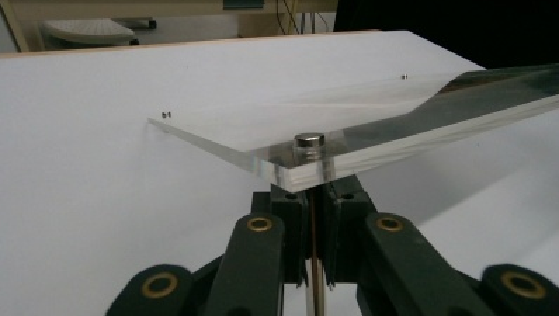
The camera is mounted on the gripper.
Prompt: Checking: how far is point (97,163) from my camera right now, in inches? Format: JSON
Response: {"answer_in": 8.9}

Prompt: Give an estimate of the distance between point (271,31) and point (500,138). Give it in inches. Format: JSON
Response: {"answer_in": 59.3}

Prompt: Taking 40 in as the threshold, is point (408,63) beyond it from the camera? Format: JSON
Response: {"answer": false}

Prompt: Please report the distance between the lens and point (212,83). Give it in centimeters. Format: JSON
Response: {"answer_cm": 34.0}

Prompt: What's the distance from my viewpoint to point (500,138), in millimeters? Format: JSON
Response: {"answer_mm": 340}

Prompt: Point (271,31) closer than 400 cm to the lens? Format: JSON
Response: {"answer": true}

